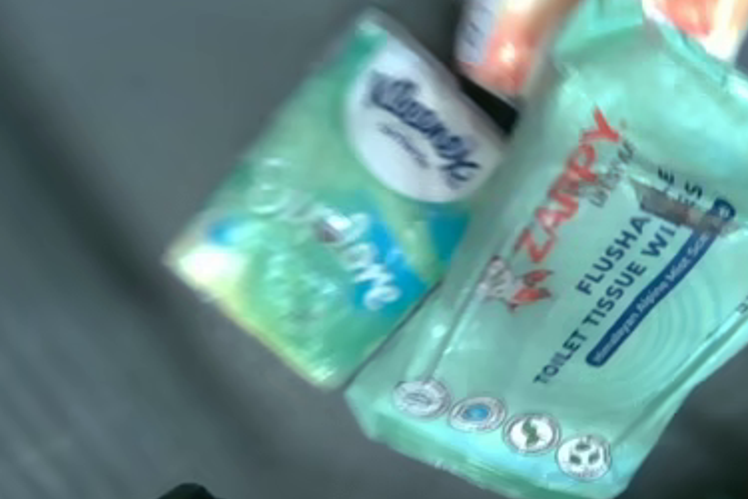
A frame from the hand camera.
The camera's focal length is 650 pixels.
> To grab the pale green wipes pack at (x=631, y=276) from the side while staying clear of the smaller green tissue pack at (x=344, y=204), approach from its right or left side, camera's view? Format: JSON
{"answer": "right"}
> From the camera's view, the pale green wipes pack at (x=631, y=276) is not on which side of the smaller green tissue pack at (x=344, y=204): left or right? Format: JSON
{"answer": "left"}
